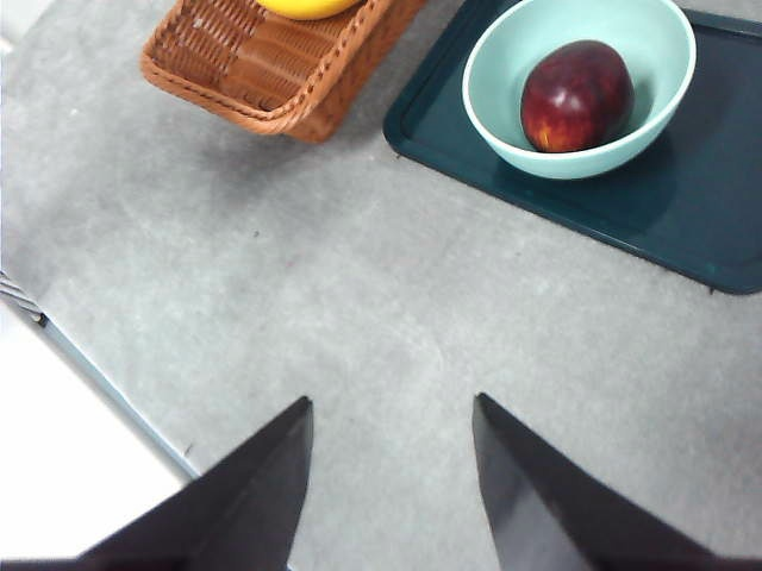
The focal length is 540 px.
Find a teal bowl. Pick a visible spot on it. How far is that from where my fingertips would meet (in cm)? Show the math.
Where the fingertips would meet: pixel (394, 412), depth ≈ 12.3 cm
Teal bowl: pixel (572, 155), depth ≈ 27.3 cm
Ahead = object depth - fingertip depth = 27.3 - 12.3 = 15.0 cm
Right of the fingertips ≈ 9.1 cm
Down from the fingertips ≈ -9.5 cm
Total distance = √(ahead² + right² + down²) = √(15.0² + 9.1² + (-9.5)²) = 20.0 cm
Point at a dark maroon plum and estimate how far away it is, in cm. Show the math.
Position in the image: (576, 94)
Edges: (522, 96), (630, 96)
Apparent span = 630 - 522 = 108 px
True span ≈ 5.8 cm
Distance = focal length · true span / apparent span = 540 · 5.8 / 108 = 29.0 cm
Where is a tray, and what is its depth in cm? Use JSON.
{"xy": [703, 213], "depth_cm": 29.5}
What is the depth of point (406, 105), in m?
0.396
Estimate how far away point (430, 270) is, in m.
0.345
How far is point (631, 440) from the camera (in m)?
0.271
